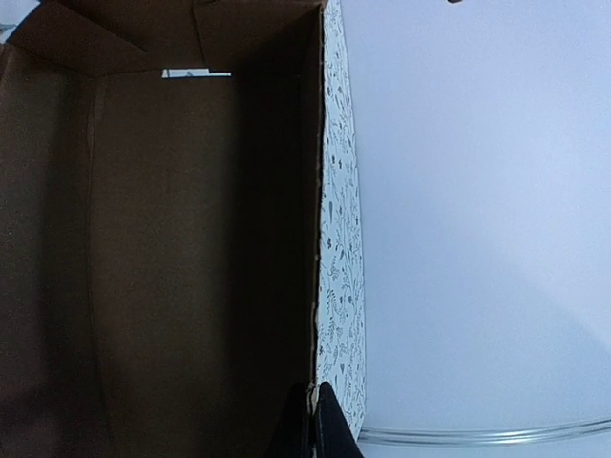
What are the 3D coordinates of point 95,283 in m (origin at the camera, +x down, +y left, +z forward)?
(0.031, 0.113, 0.148)

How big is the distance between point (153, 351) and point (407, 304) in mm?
592

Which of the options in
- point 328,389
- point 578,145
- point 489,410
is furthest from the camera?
point 489,410

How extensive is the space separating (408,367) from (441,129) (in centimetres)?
52.3

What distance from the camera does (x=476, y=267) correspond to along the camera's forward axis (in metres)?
0.597

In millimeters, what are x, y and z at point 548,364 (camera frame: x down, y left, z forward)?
(315, -555, 559)

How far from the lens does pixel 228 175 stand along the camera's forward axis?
0.524ft

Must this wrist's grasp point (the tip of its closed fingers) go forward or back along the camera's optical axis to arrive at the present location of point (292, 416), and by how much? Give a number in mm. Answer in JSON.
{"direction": "back", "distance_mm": 22}

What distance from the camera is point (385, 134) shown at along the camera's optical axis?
2.035ft

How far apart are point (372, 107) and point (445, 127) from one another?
15.1 centimetres

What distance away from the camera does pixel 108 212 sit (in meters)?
0.150

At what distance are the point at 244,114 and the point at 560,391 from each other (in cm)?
88.5

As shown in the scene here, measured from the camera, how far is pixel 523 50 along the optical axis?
495 millimetres

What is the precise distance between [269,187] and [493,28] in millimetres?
657

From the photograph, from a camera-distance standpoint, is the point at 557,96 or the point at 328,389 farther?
the point at 557,96

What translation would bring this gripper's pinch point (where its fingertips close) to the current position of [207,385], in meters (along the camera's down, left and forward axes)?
(0.032, 0.054, 0.060)

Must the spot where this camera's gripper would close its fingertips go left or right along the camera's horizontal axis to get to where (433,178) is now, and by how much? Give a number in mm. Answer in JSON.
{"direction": "right", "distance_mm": 248}

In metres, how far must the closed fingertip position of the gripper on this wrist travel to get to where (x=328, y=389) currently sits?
0.013

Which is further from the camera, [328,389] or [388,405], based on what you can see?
[388,405]

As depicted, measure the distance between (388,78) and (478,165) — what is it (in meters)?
0.251

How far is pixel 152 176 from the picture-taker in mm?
154

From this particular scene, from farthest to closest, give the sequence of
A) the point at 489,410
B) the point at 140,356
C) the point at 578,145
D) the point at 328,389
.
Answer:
the point at 489,410 > the point at 578,145 > the point at 140,356 > the point at 328,389

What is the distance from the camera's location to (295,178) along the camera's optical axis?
16.6 centimetres

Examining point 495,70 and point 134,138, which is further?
point 495,70

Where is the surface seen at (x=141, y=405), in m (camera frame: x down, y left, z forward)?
(0.101, 0.094, 0.149)

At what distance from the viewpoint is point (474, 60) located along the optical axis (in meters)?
0.536

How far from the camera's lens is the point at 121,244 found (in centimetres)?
15.1
